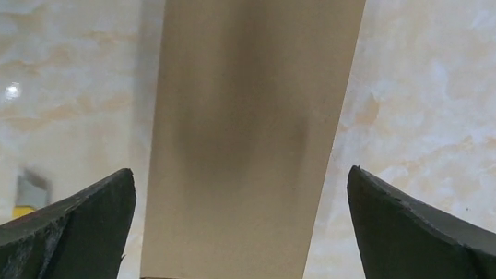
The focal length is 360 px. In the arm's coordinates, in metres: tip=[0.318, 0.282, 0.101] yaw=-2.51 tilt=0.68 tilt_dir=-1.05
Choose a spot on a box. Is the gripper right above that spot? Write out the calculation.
Box: pixel (265, 12)
Going straight down, the gripper lands at: (237, 154)
Gap right in the picture: about 0.012 m
Gap up in the picture: about 0.068 m
Picture right, in the arm's axes = (cos(yaw), sin(yaw)) = (cos(-2.51), sin(-2.51)) = (-0.807, -0.590)
Picture up, in the arm's axes = (-sin(yaw), cos(yaw)) = (0.590, -0.807)
Move = gap right * picture right + gap up * picture up = 0.012 * (-0.807, -0.590) + 0.068 * (0.590, -0.807) = (0.030, -0.062) m
Goal = tip + move = (0.318, 0.282) + (0.030, -0.062) = (0.348, 0.220) m
Length of the move = sqrt(0.030^2 + (-0.062)^2) = 0.069 m
Lined up (within 0.02 m)? 0.069 >= 0.02, so no
